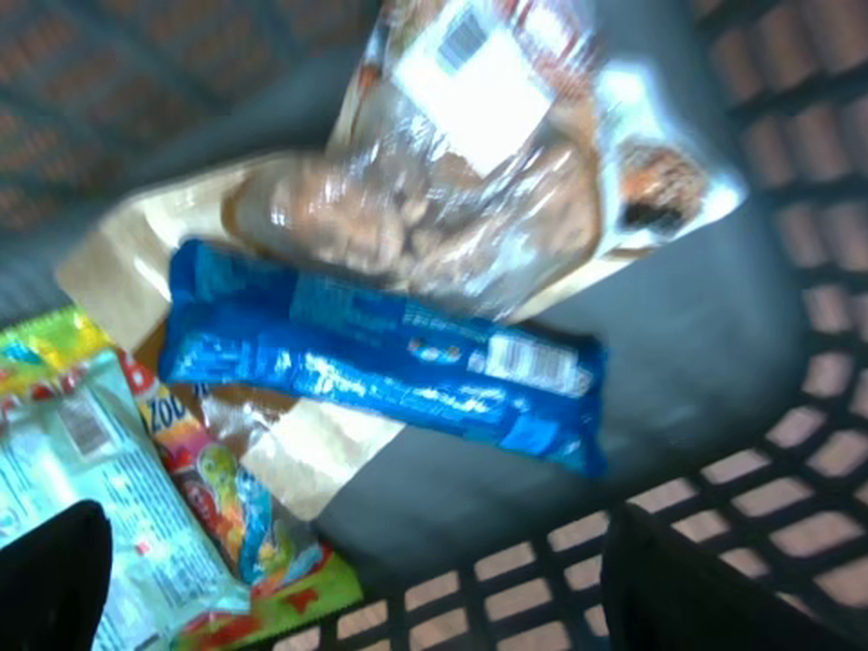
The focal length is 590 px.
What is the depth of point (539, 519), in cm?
27.9
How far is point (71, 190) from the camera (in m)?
0.242
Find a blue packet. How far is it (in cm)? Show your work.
Location: (297, 333)
Edges: (172, 309), (601, 403)
Size in the image = sqrt((601 - 172)**2 + (403 - 309)**2) = 439 px
True size ~ 18.3 cm
Depth = focal length * true size / size in the image = 590 * 18.3 / 439 = 24.6 cm
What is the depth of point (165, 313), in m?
0.252
